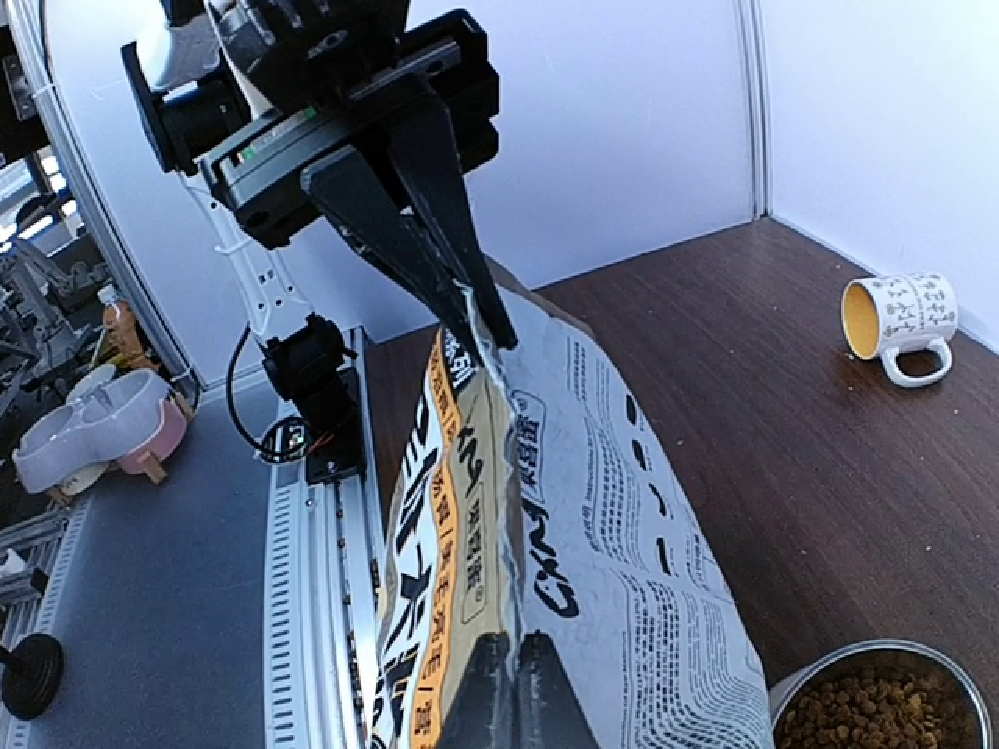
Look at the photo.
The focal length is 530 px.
Q1. What advance is still needed to bring the fingertips level with the bowl at (893, 659)?
A. 0.073 m
B. 0.115 m
A1. A

Q2. As seen by the hand camera, should the hand move up or down to line up on the bowl at (893, 659)?
A. down
B. up
A2. A

Q3. Is the bowl at (893, 659) located at the right of the gripper, in this picture?
A. No
B. Yes
A3. B

